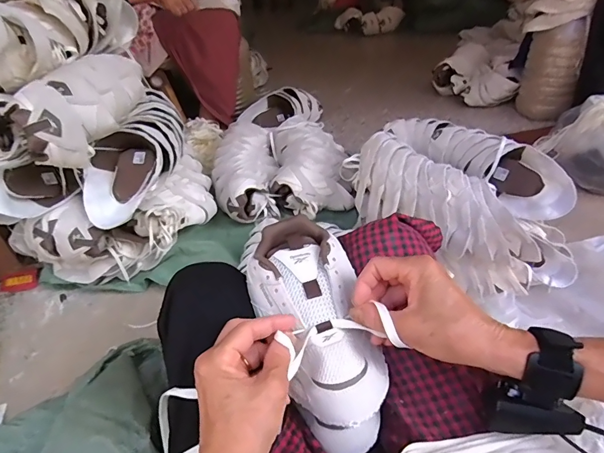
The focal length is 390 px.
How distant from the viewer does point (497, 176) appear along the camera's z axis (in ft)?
2.89

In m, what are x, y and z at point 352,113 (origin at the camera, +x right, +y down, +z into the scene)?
(0.206, -0.463, 1.578)

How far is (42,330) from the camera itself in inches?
35.94

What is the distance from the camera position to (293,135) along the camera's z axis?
1164 mm

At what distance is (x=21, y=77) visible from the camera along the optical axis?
27.07 inches

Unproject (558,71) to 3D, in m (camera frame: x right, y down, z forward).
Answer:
(0.833, -0.506, 1.256)

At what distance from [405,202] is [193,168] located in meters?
0.57

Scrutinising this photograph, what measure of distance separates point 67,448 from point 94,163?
55.2 centimetres

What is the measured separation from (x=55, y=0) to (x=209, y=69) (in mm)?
587

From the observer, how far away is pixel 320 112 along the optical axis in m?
1.44

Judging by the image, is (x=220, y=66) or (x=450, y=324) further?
(x=220, y=66)

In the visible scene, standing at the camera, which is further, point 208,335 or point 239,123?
point 239,123

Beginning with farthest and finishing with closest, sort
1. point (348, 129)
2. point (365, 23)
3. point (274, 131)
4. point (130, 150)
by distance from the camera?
point (365, 23) > point (348, 129) > point (274, 131) > point (130, 150)

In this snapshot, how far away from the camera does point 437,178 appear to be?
81.0 cm

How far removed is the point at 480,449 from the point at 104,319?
2.794 feet

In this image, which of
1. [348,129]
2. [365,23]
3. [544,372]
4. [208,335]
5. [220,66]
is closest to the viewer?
[544,372]

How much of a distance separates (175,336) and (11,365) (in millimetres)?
746

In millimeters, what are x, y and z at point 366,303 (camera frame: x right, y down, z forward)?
(59, 71, 355)

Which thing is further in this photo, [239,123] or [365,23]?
[365,23]

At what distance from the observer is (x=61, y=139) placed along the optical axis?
65.1cm

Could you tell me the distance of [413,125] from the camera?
0.99m

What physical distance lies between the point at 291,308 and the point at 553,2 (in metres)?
1.34

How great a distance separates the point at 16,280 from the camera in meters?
0.99
